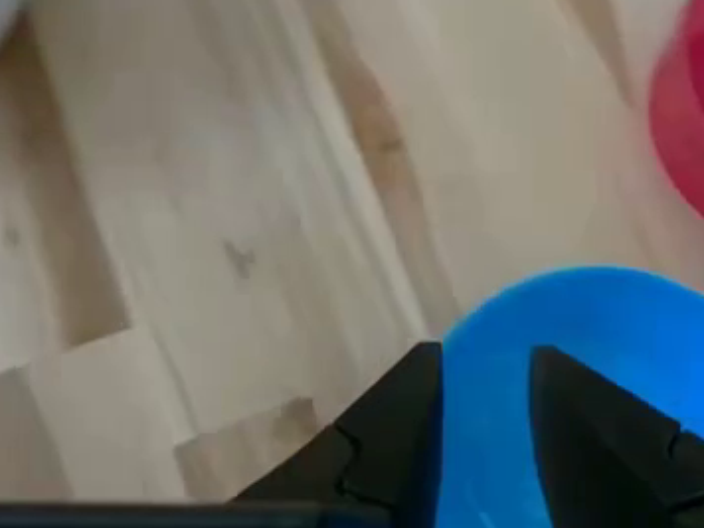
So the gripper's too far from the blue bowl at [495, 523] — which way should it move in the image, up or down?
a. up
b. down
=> b. down
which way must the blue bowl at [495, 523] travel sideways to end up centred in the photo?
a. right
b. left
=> b. left
